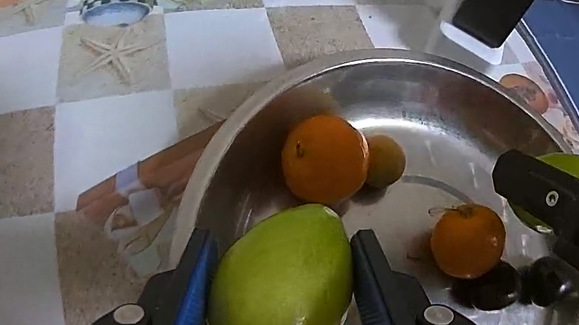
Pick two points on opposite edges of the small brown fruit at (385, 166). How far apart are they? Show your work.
Real size ~ 2.6 cm
Endpoints: (384, 188), (387, 135)
Size in the image = sqrt((387 - 384)**2 + (188 - 135)**2) = 53 px
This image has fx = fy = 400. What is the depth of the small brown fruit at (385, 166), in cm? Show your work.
Distance from the camera = focal length * real size / size in the image = 400 * 2.6 / 53 = 19.6 cm
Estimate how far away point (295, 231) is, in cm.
10.6
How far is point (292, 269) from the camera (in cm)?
9.7
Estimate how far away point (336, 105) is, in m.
0.204
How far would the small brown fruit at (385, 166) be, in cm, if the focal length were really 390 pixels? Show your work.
Distance from the camera = focal length * real size / size in the image = 390 * 2.6 / 53 = 19.1 cm
